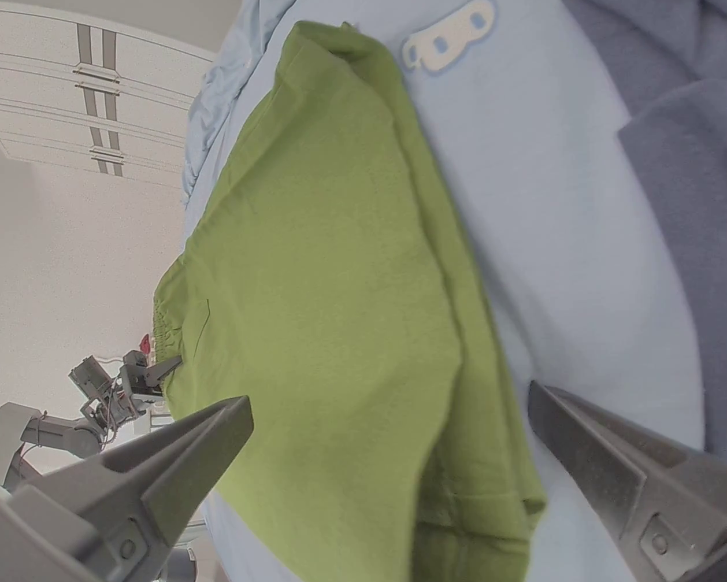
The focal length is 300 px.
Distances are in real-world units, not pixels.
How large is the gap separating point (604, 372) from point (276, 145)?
18.4 centimetres

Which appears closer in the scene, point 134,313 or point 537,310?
point 537,310

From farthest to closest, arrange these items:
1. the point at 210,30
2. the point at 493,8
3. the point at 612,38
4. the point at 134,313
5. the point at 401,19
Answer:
the point at 134,313 → the point at 210,30 → the point at 401,19 → the point at 493,8 → the point at 612,38

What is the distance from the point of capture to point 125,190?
80.56 inches

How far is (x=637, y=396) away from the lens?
0.172 ft

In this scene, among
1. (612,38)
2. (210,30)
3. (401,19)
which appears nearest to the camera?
(612,38)

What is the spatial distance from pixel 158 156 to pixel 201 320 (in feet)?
6.524

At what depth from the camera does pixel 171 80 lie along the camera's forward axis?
3.378 feet

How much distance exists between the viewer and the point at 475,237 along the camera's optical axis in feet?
0.298

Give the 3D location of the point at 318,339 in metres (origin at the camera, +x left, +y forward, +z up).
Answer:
(0.022, 0.148, -0.024)

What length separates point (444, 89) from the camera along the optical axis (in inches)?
3.98

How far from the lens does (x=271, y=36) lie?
0.372m

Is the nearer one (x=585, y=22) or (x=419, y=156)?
(x=585, y=22)

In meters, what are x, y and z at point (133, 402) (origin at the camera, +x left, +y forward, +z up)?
(0.302, 0.334, -0.153)

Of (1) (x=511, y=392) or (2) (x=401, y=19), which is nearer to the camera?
(1) (x=511, y=392)

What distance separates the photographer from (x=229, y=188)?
0.206 meters

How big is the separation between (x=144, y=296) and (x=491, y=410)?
3.652 m

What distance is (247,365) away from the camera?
0.208 m

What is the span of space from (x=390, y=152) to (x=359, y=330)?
0.249 ft

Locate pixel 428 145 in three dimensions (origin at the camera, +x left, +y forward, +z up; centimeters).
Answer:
(-2.5, 10.8, 5.7)

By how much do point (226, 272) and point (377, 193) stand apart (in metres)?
0.189

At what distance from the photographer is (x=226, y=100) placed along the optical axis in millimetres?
551

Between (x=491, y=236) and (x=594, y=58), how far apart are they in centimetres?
6.4
